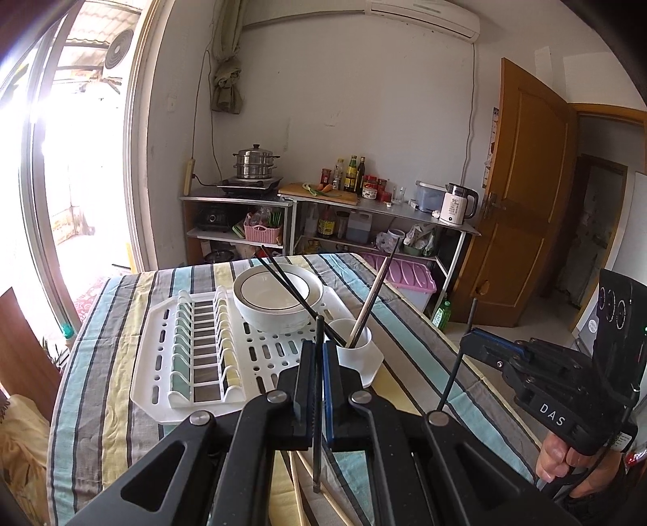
What's the distance from my viewpoint to the spot at pixel (394, 335)?
a: 85.0 centimeters b: 46.6 centimeters
b: 46.6 centimeters
what is distance of the spot at pixel (297, 319) to the camera
a: 62.3 centimeters b: 38.1 centimeters c: 101.7 centimeters d: 23.3 centimeters
b: 38.1 centimeters
Is the spot at pixel (509, 292) or the spot at pixel (161, 277) the nearer one?
a: the spot at pixel (509, 292) b: the spot at pixel (161, 277)
b: the spot at pixel (161, 277)
Distance from camera to the spot at pixel (365, 289) minus distance to the spot at pixel (410, 321): what is it?
a: 6.1 centimeters b: 8.7 centimeters
b: 8.7 centimeters
is the spot at pixel (245, 223) further away than 220 centimeters from cam
a: Yes b: No
b: No
I want to know how far the spot at pixel (394, 335) is from the spot at pixel (509, 292).
a: 169.5 centimeters b: 93.5 centimeters c: 51.6 centimeters
a: 169.5 centimeters
